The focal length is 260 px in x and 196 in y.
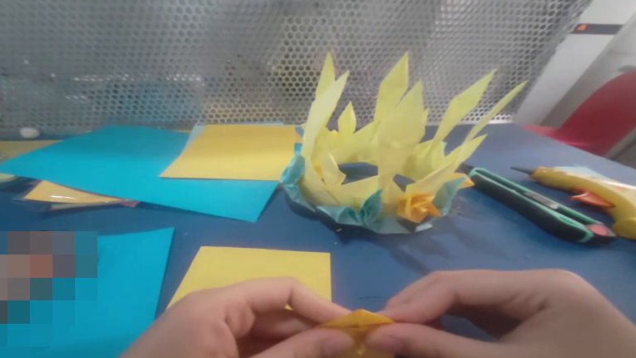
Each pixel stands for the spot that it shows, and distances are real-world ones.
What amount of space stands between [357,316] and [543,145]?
1.731 ft

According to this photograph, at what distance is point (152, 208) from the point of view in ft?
0.804

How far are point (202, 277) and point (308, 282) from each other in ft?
0.253

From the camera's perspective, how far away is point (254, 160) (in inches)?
13.41

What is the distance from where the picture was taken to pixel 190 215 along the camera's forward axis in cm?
23.9

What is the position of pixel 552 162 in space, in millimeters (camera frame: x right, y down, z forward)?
(321, -26, 399)

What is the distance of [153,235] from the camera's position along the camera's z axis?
0.206 m

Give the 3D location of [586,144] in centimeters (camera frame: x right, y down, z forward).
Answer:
(162.2, -25.1, 179.6)

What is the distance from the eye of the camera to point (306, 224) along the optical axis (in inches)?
9.35

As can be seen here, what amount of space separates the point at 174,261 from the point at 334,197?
0.478 feet

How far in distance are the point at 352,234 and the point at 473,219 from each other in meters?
0.124

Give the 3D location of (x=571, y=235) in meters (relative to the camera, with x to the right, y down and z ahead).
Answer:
(0.216, 0.065, 0.233)

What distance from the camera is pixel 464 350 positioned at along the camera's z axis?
0.305 ft

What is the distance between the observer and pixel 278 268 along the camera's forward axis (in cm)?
18.4

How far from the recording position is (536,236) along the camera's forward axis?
237mm

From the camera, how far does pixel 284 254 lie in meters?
0.198
